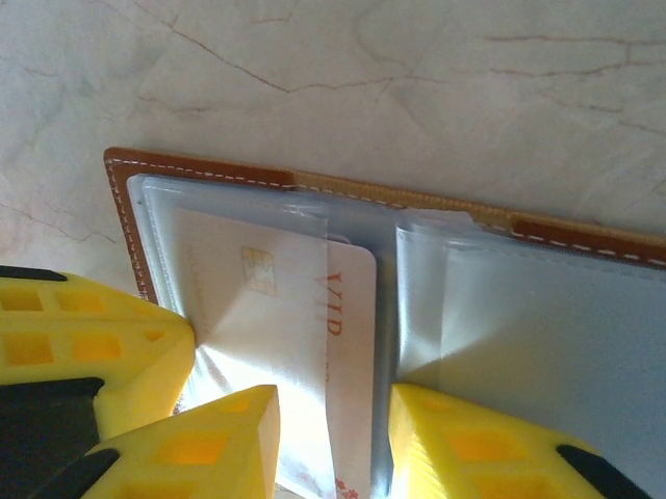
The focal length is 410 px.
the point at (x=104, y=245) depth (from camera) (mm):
138
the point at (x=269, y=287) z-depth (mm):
95
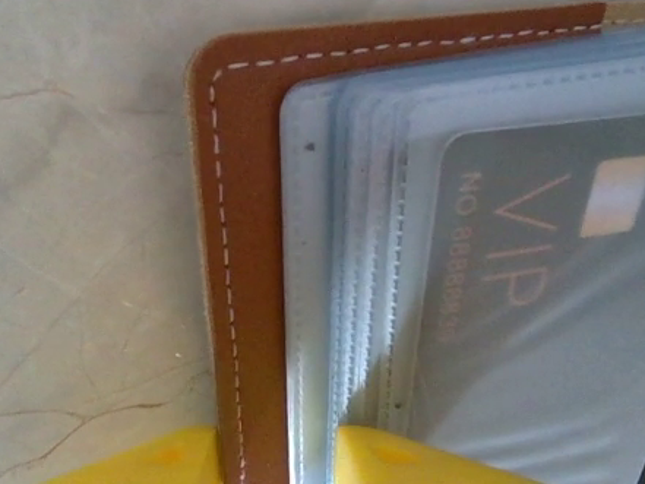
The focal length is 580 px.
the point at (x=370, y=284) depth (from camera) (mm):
80
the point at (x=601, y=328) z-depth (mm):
97
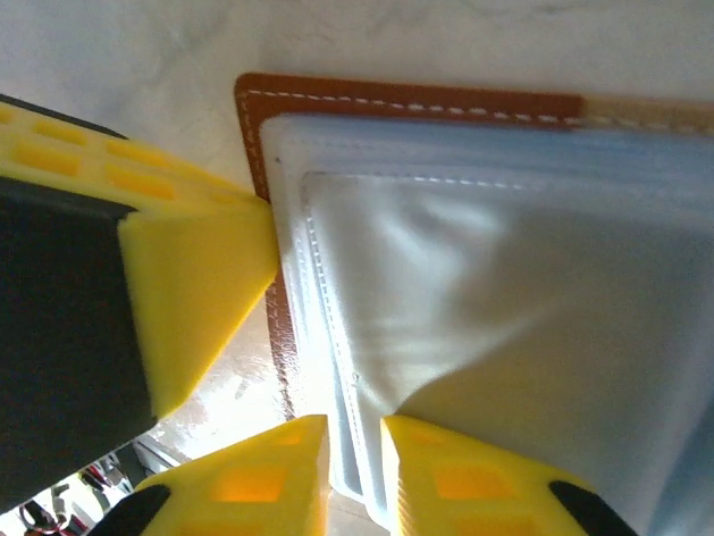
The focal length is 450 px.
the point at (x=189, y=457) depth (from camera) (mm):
215
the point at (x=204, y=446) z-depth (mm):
195
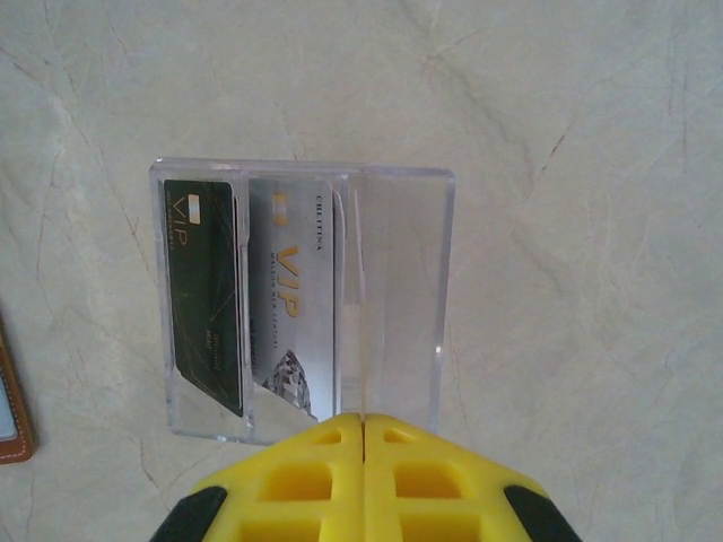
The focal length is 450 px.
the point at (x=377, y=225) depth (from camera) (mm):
201
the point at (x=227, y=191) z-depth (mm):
152
